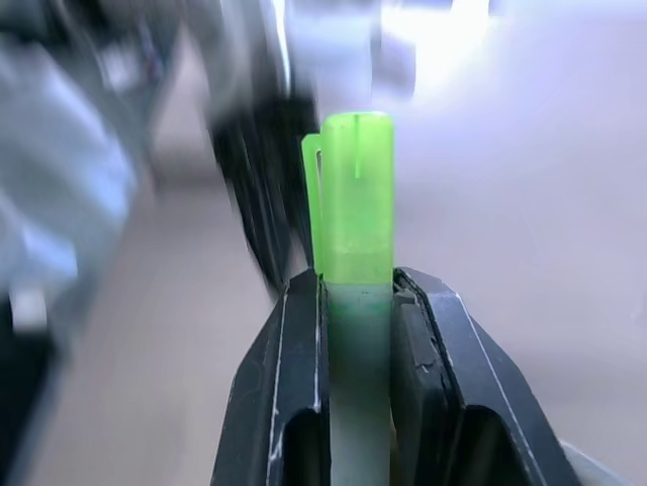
The camera's distance to the point at 365,316 comes out to 0.08 metres.
The distance from the camera to the point at 351,184 is 0.08 metres.
Taking depth into account, the point at 337,426 and the point at 351,184 are 0.05 metres apart.
The range from the camera to the point at 344,358 is 0.08 metres.
